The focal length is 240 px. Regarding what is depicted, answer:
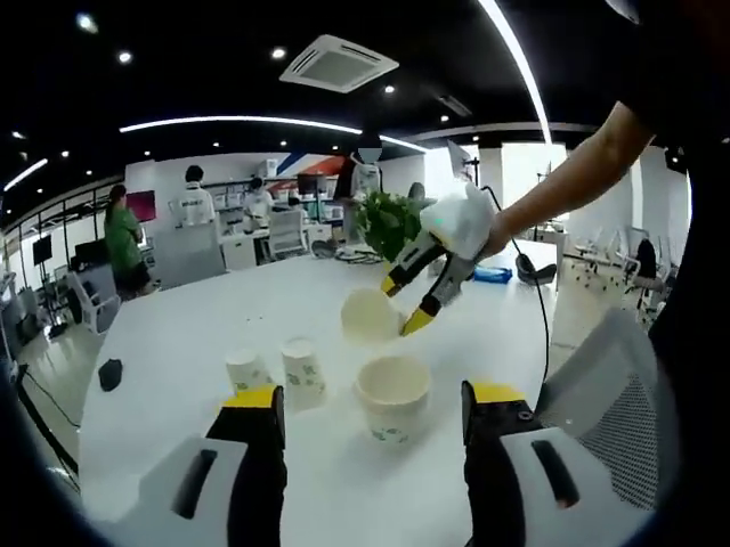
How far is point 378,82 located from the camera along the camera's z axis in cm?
285.3

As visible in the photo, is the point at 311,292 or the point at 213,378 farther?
the point at 311,292

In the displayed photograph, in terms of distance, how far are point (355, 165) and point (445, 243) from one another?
168.3 cm

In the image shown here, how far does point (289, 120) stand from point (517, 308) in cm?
425.6

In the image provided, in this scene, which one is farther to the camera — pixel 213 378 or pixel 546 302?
pixel 546 302

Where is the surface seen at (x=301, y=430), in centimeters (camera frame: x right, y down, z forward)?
(-9.0, 20.1, 25.6)

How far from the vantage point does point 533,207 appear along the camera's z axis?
26.7 centimetres

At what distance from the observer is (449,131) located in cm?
462.6

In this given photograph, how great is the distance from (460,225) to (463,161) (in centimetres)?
226.5

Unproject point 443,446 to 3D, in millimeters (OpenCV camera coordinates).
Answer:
(85, 205, 226)

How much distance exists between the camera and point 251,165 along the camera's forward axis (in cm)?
463.5

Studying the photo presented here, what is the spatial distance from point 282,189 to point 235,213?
1393 millimetres

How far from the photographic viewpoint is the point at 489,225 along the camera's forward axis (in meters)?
0.230

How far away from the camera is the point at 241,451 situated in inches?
2.00

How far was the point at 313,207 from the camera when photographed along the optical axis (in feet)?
14.213

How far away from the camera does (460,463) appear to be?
197 millimetres

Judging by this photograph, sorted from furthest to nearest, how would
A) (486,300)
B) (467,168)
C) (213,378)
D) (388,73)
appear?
(388,73), (467,168), (486,300), (213,378)

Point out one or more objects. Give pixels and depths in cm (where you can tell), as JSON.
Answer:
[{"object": "raised paper cup", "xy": [371, 313], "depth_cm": 28.8}, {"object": "mesh chair", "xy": [639, 422]}, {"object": "broad white table", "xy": [205, 331], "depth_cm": 49.3}, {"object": "wide paper cup", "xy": [394, 397], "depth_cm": 20.6}]
